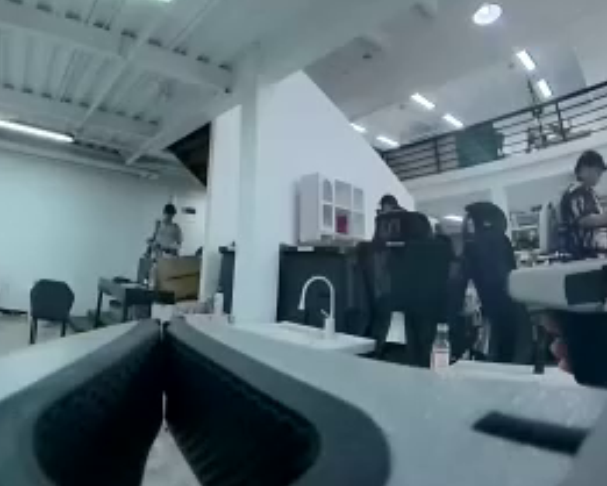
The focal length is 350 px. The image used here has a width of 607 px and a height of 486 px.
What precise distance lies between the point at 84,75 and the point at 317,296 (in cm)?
283.9

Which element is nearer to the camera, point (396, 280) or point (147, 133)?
point (396, 280)

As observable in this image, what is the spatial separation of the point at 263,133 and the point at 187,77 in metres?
0.815

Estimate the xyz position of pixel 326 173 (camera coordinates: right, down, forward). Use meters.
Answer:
(0.295, -0.814, 4.306)

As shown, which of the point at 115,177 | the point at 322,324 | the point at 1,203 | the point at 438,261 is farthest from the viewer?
the point at 115,177

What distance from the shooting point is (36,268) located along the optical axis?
148.58 inches

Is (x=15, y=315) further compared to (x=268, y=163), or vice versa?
(x=15, y=315)

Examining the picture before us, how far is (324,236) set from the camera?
3921 mm

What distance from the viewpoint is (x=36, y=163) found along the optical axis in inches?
145.56

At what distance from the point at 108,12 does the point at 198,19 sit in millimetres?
681

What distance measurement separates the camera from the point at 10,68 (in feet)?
7.341

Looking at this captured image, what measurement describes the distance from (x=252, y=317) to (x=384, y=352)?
90.4 cm

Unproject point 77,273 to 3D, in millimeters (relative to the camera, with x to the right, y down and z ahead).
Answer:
(-2996, 566, 4198)

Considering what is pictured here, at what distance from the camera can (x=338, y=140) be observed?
458.4 cm

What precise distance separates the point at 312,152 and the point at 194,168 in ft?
4.842

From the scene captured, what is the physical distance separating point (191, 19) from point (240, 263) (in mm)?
1806

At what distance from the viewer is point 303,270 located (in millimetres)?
2464

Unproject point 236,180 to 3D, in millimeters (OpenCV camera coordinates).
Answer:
(-632, -601, 3374)

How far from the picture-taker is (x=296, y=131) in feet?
12.848

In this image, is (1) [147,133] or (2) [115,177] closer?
(1) [147,133]

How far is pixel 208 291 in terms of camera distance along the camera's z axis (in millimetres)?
3160

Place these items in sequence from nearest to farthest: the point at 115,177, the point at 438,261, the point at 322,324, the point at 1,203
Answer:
the point at 438,261 < the point at 322,324 < the point at 1,203 < the point at 115,177

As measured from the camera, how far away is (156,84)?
9.636ft
